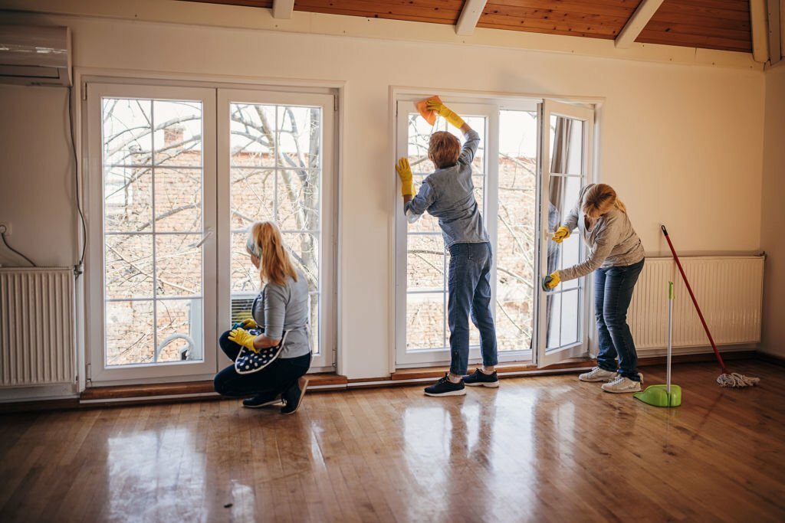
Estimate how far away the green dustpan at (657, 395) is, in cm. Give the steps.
Opposite edges: (633, 395), (681, 395)
Physical size ≈ 29.0 cm
Size in the image = 681 - 633 = 48 px
Focal length ≈ 640 px
Distance = focal length × physical size / size in the image = 640 × 29.0 / 48 = 386.7 cm
